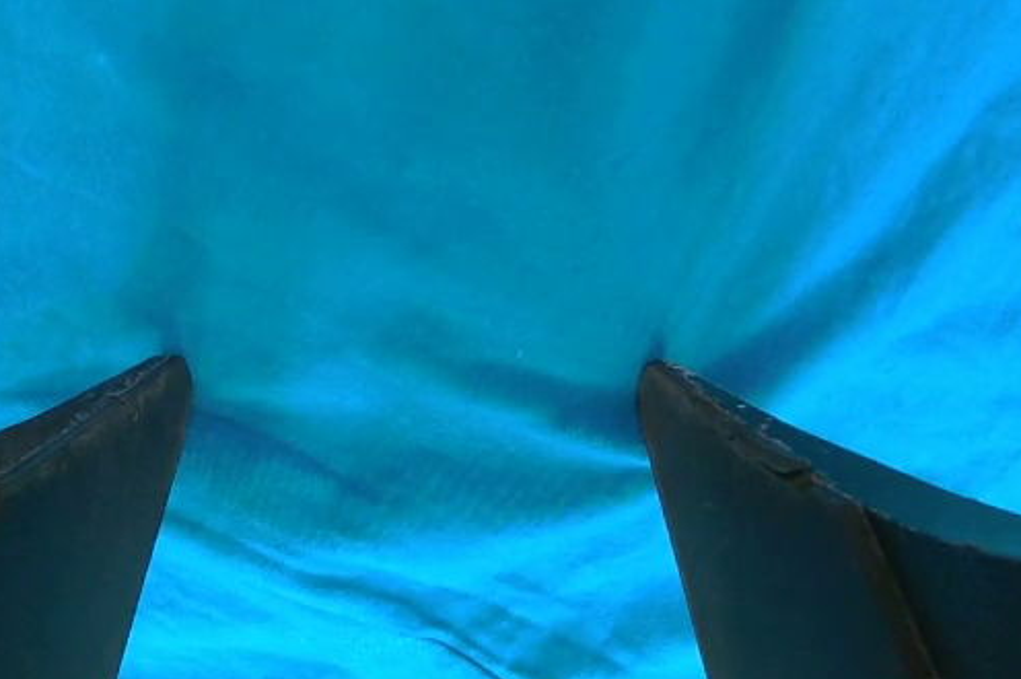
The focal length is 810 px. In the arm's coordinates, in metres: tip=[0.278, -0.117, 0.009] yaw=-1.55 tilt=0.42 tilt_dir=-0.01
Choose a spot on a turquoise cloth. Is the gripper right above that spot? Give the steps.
Turquoise cloth: at (427, 105)
Where the gripper would land: (408, 386)
Offset right in the picture ~ 0.003 m
Offset up in the picture ~ 0.052 m
Picture right, in the arm's axes = (cos(yaw), sin(yaw)) = (cos(-1.55), sin(-1.55)) = (0.021, -1.000)
Picture up, in the arm's axes = (-sin(yaw), cos(yaw)) = (1.000, 0.021)
Move = offset right * picture right + offset up * picture up = 0.003 * (0.021, -1.000) + 0.052 * (1.000, 0.021) = (0.052, -0.002) m
New position = tip + move = (0.278, -0.117) + (0.052, -0.002) = (0.330, -0.119) m
Distance to move = sqrt(0.052**2 + (-0.002)**2) = 0.052 m
Lined up (within 0.02 m)? 0.052 >= 0.02, so no
